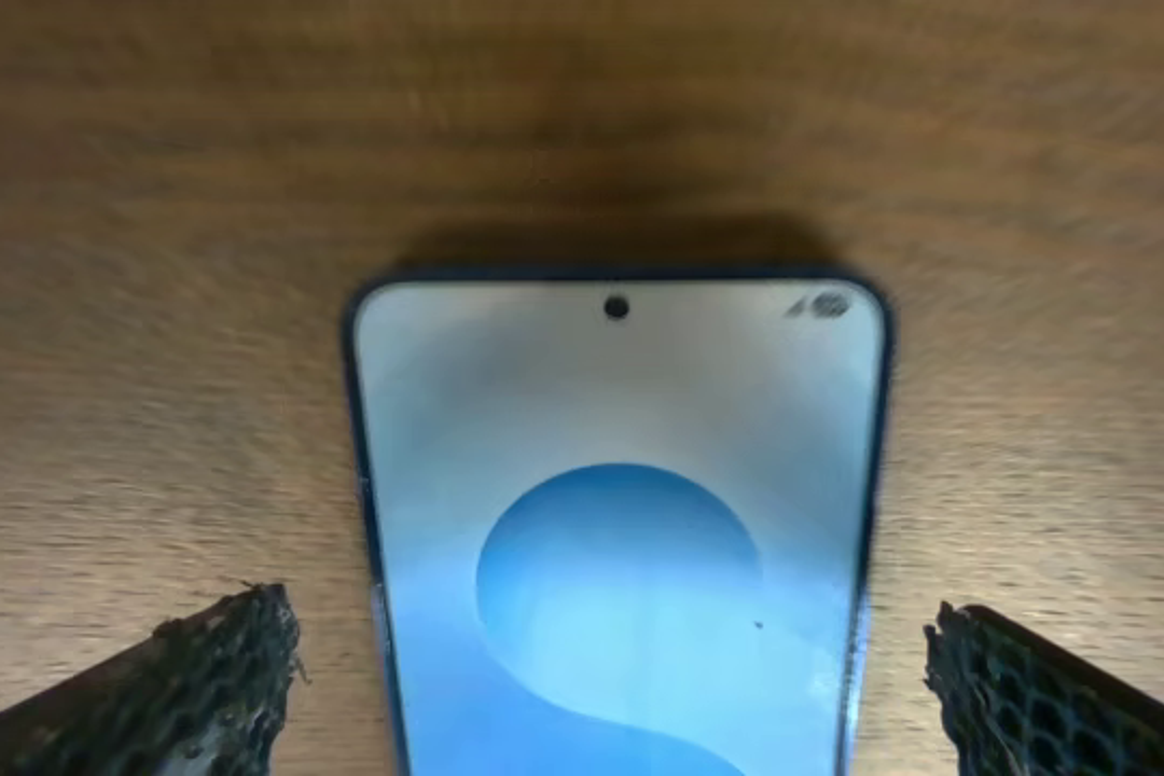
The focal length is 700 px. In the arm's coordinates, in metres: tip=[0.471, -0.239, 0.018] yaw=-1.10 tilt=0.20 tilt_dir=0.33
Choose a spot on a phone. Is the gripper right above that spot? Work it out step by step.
Phone: pixel (617, 427)
Where the gripper would land: (618, 588)
Gap right in the picture ≈ 0.000 m
Gap up in the picture ≈ 0.026 m
Picture right, in the arm's axes = (cos(yaw), sin(yaw)) = (cos(-1.10), sin(-1.10)) = (0.454, -0.891)
Picture up, in the arm's axes = (-sin(yaw), cos(yaw)) = (0.891, 0.454)
Move = gap right × picture right + gap up × picture up = 0.000 × (0.454, -0.891) + 0.026 × (0.891, 0.454) = (0.023, 0.012) m
New position = tip + move = (0.471, -0.239) + (0.023, 0.012) = (0.494, -0.227) m
Length of the move = √(0.023² + 0.012²) = 0.026 m
Lined up (within 0.02 m)? 0.026 ≥ 0.02, so no
